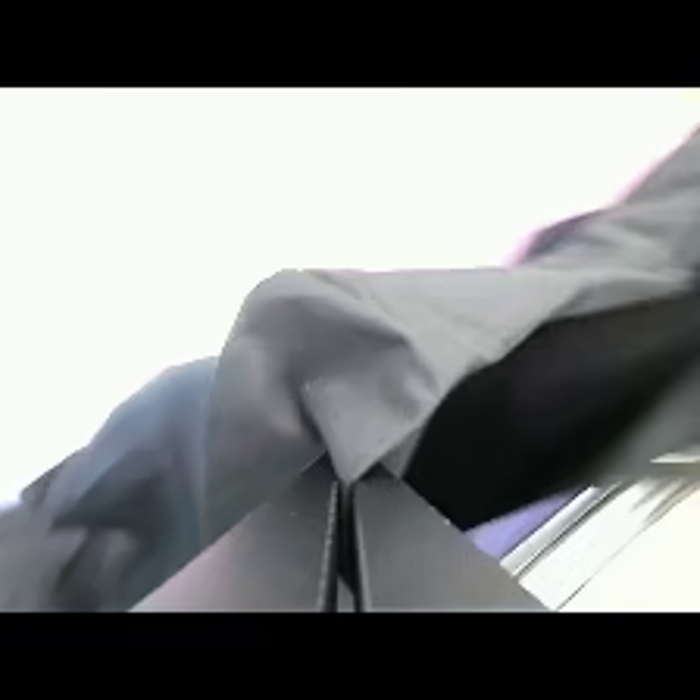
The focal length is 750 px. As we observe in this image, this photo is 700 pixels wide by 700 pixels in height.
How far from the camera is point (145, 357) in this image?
2.018ft
